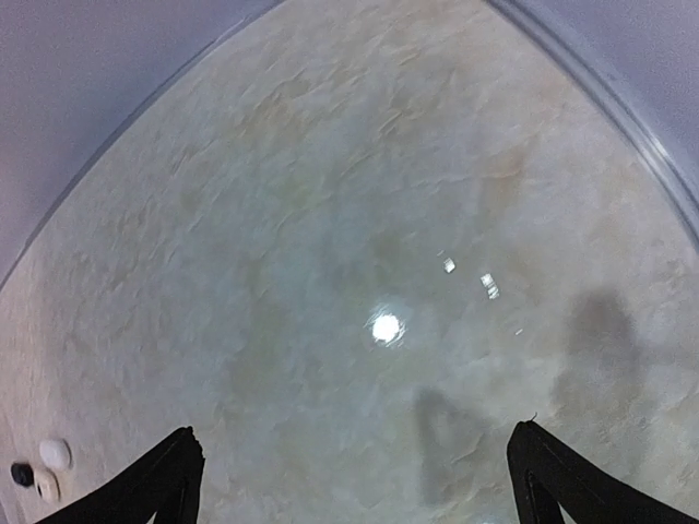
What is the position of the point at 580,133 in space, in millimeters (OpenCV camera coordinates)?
(159, -88, 214)

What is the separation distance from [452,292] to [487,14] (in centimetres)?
23.7

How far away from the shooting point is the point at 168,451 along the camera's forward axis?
7.7cm

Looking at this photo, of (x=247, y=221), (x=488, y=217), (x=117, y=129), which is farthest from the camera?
(x=117, y=129)

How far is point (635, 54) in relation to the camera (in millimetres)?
190

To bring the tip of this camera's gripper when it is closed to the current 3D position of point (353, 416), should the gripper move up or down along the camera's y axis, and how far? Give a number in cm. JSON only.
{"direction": "down", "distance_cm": 5.0}

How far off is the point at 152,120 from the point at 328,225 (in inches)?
10.81

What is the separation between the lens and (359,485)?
220mm

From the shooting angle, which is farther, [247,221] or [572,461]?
[247,221]

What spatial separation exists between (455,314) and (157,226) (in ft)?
0.919

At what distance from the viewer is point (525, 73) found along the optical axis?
0.235 meters

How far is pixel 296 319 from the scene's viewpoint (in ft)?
0.847

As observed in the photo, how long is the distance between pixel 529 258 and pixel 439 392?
0.328ft

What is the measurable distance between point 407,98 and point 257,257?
167 mm

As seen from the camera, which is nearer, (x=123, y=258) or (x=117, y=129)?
(x=123, y=258)

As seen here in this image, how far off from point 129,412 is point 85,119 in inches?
14.18

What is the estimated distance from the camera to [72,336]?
35.3 cm

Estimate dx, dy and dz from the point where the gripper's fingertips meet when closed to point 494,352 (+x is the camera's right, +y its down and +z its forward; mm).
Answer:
(86, 3, 117)

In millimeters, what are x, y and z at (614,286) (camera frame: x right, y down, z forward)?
(163, 16, 191)

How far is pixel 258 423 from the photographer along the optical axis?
253 mm

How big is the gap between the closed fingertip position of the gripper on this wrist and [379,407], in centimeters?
14.1

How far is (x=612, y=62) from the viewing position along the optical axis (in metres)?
0.215

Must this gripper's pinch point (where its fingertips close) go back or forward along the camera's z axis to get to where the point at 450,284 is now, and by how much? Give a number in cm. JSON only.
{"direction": "forward", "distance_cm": 13.4}

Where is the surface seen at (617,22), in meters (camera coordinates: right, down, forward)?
(0.198, -0.177, 0.187)

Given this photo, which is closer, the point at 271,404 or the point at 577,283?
the point at 577,283

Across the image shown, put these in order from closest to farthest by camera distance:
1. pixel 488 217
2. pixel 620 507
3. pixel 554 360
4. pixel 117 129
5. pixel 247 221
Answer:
1. pixel 620 507
2. pixel 554 360
3. pixel 488 217
4. pixel 247 221
5. pixel 117 129

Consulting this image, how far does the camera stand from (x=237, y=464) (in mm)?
252
